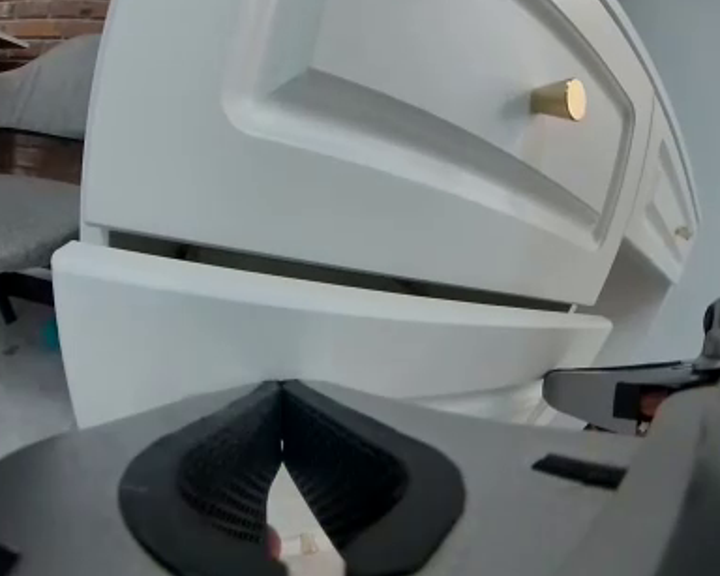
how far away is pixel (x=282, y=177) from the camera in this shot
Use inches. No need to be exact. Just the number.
4
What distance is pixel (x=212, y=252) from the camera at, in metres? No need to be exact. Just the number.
0.11
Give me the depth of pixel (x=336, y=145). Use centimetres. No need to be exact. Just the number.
10
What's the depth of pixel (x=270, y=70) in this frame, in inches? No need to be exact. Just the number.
3
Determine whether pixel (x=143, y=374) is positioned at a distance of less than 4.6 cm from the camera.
No
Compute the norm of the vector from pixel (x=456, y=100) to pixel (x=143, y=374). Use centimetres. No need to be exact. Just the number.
18
